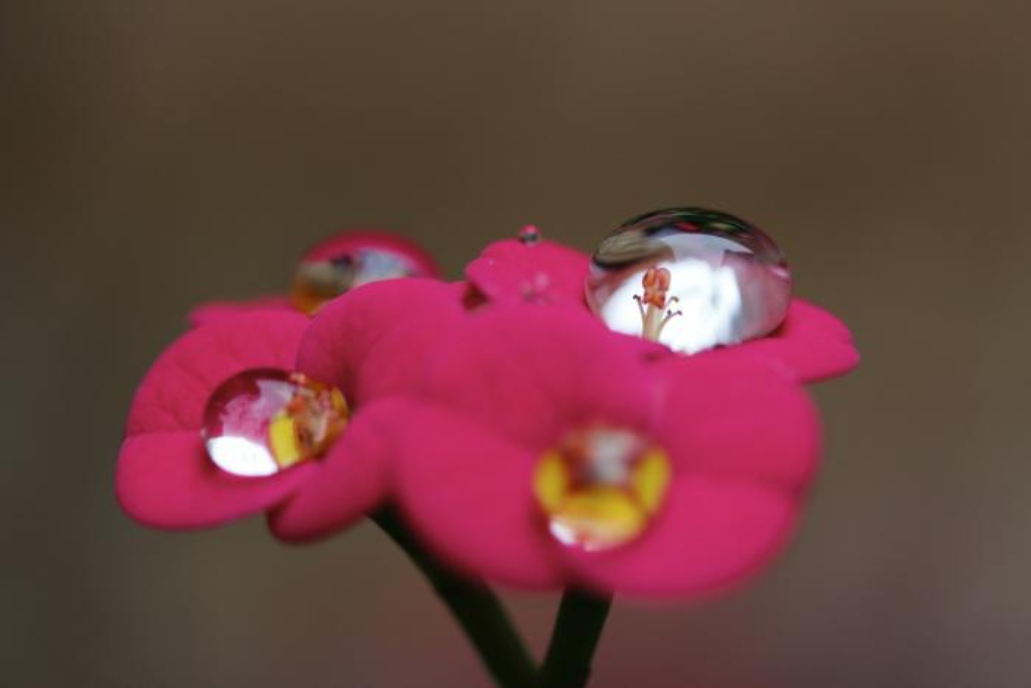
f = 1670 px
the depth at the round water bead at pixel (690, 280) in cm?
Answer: 5.4 centimeters from the camera.
